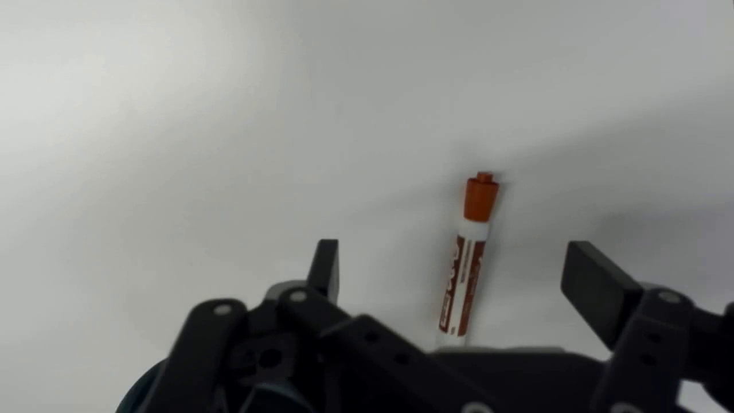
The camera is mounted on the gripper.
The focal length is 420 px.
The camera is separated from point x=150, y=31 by 240 mm.
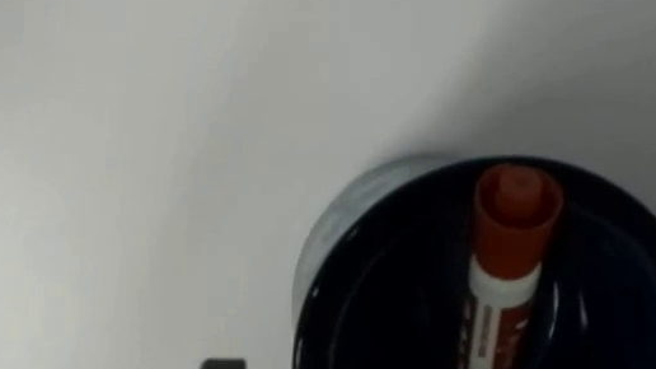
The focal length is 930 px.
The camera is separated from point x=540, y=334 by 293 mm.
